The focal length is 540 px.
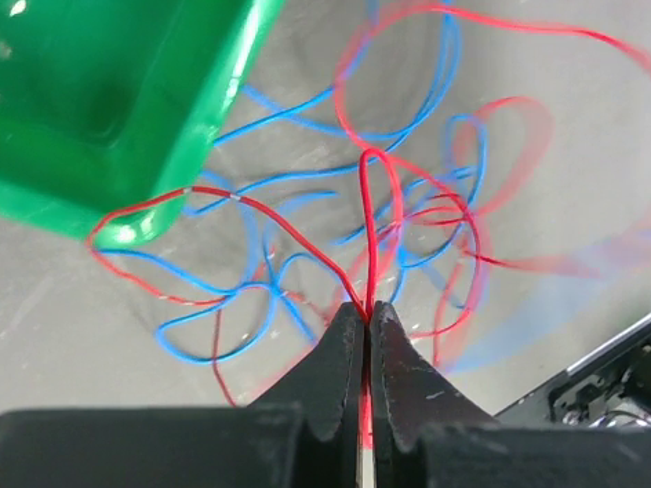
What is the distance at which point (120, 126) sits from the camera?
8.54 inches

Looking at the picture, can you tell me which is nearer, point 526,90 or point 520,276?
point 526,90

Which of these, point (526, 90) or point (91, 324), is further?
point (526, 90)

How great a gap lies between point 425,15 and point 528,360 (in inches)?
10.92

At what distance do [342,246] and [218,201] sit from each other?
0.07m

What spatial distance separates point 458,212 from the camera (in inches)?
12.36

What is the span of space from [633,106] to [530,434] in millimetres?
370

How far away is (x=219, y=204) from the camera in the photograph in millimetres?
253

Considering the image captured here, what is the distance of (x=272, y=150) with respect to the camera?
25.2 cm

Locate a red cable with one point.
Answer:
(371,210)

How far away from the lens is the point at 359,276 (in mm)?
304

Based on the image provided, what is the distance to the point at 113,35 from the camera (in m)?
0.20

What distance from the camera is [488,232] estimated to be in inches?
13.02

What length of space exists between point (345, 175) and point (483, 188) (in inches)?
3.65

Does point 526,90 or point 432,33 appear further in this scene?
point 526,90

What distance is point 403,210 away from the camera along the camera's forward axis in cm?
29.7

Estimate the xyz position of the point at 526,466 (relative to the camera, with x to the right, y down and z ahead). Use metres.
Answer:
(0.012, 0.013, 0.031)

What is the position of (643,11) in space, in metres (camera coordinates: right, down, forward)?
(0.188, -0.137, 0.303)
